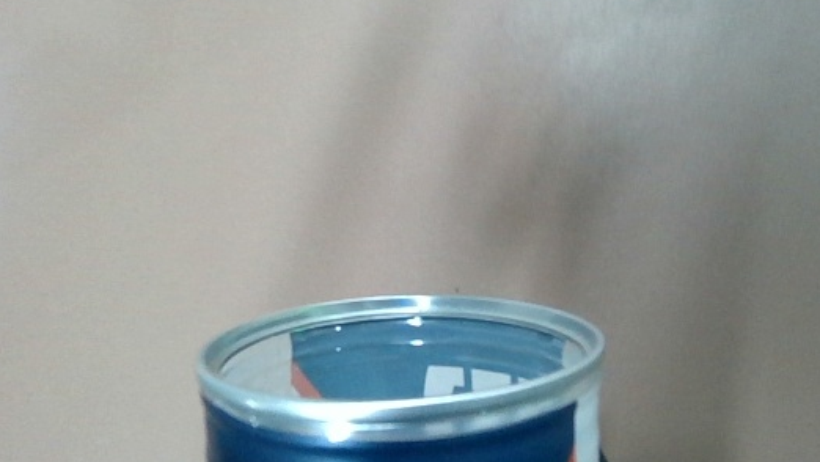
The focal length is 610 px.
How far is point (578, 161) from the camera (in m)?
0.297
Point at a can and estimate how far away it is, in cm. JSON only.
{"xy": [404, 443], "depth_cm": 9.3}
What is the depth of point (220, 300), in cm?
32.3
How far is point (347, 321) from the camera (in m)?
0.161
